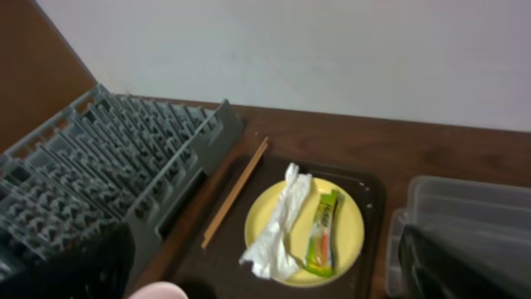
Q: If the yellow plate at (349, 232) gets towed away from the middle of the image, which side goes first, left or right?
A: right
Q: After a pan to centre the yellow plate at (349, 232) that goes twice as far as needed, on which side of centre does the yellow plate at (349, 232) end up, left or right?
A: left
